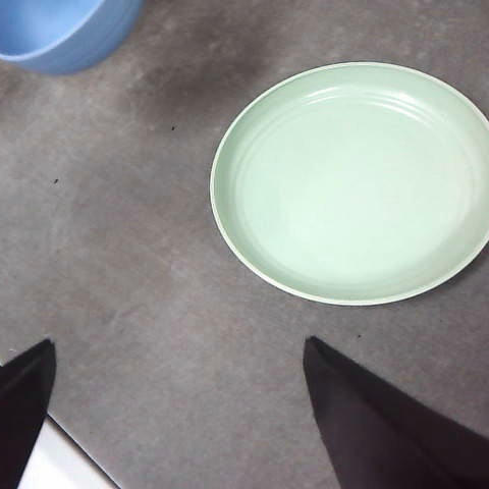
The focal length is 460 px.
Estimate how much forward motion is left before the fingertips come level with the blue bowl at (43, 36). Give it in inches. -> roughly 11.9 inches
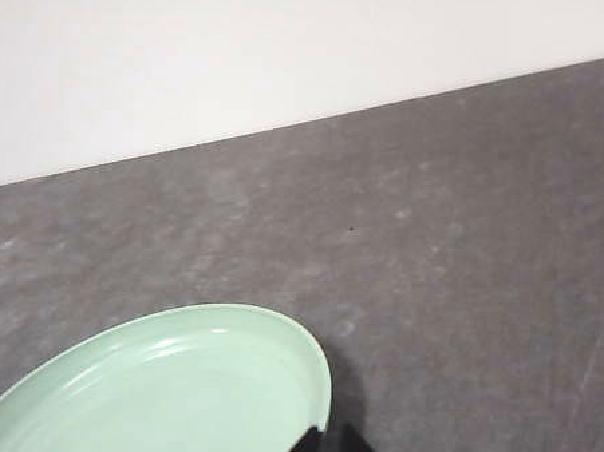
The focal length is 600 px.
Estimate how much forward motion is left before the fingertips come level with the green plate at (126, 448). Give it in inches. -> roughly 6.4 inches
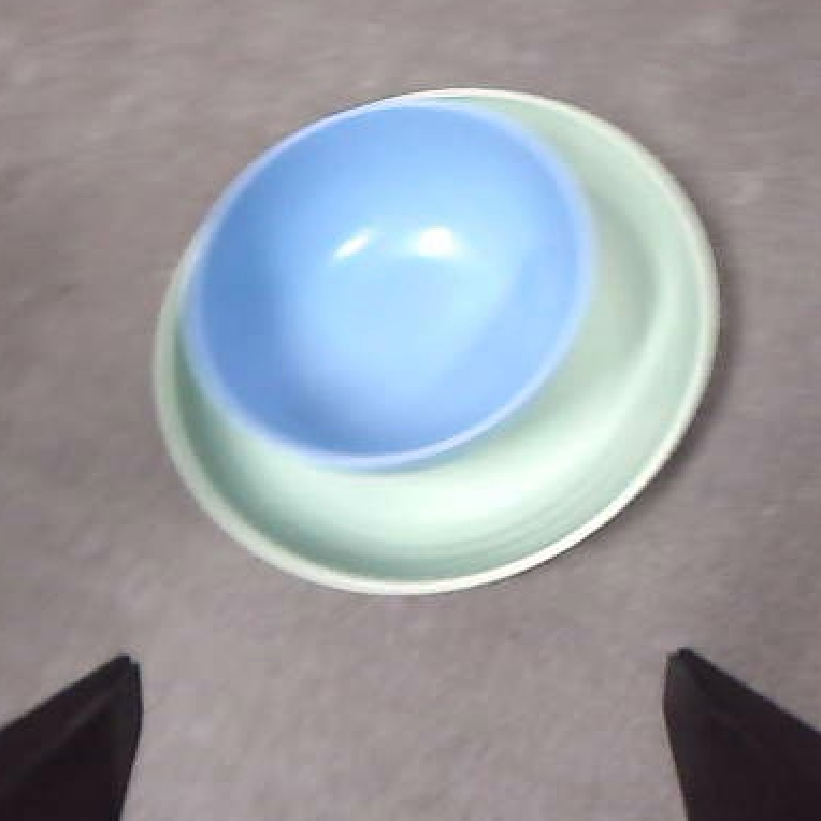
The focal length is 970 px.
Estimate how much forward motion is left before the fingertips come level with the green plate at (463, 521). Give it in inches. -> roughly 8.1 inches
